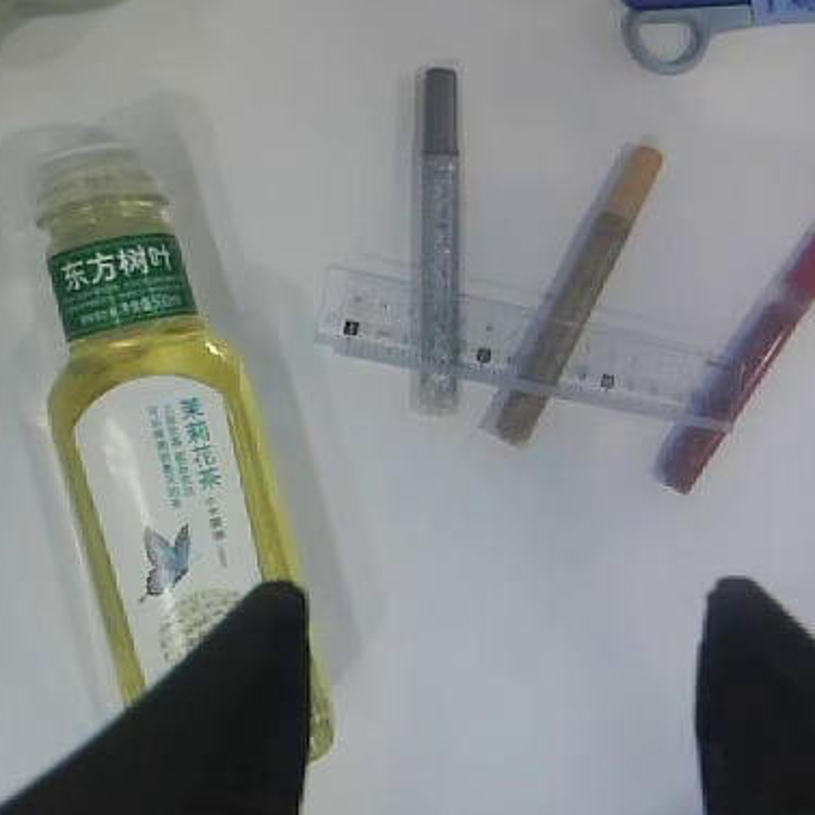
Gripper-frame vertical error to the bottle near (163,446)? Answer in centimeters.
6.3 down
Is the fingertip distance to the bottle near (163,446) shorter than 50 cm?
Yes
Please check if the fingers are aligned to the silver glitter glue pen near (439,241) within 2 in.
Yes
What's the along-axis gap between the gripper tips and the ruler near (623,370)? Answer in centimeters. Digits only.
28.8
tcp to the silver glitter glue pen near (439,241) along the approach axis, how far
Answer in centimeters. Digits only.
28.7
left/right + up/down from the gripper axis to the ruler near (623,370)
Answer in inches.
1.9 right / 3.0 down
